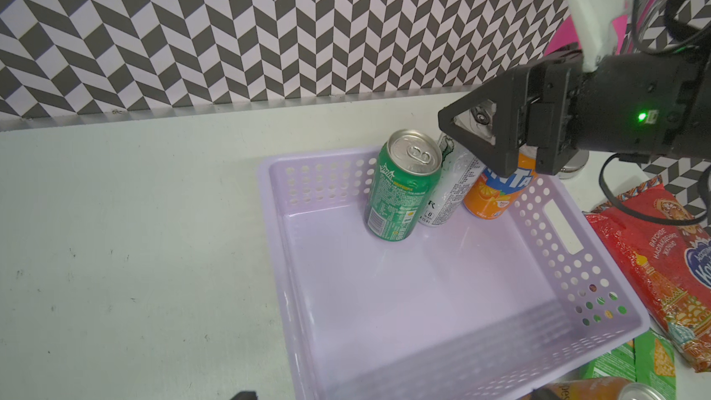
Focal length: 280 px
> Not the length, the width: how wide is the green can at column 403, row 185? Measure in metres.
0.062m.
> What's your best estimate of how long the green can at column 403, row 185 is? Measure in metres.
0.121m.
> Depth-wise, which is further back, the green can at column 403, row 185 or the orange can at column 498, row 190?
The orange can.
